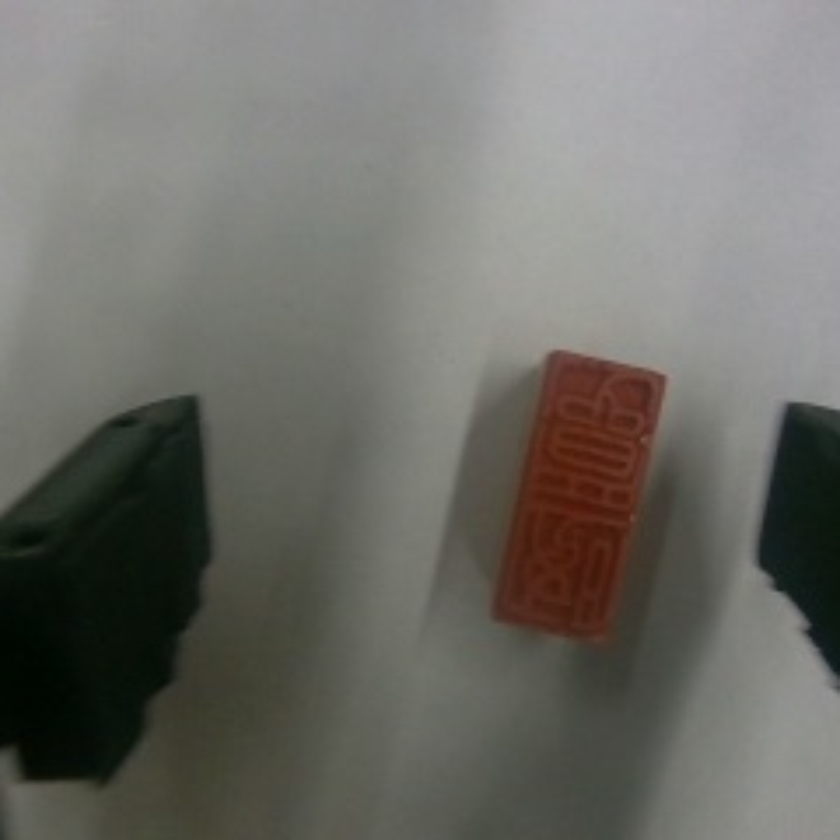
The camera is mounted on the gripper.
<question>Does the width of the small red embossed block exceed 1 inch? Yes or no?</question>
<answer>No</answer>
<question>How much distance separates the camera from the small red embossed block?</question>
<answer>I'd say 3.8 inches.</answer>
<question>What is the longest dimension of the small red embossed block?</question>
<answer>Probably 1.3 inches.</answer>
